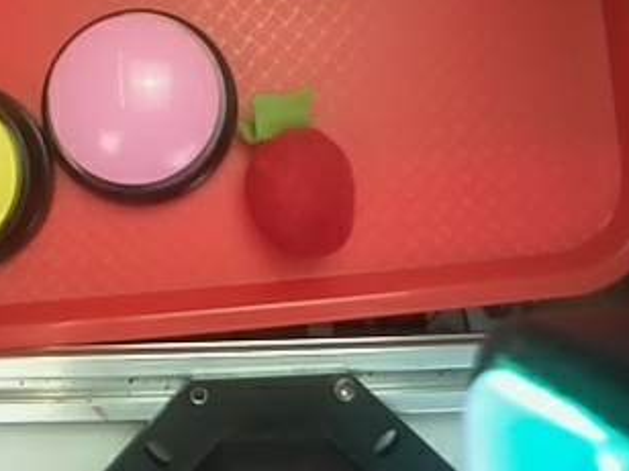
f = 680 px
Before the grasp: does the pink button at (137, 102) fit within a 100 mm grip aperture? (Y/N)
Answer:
Y.
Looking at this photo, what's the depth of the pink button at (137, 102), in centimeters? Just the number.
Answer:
27.9
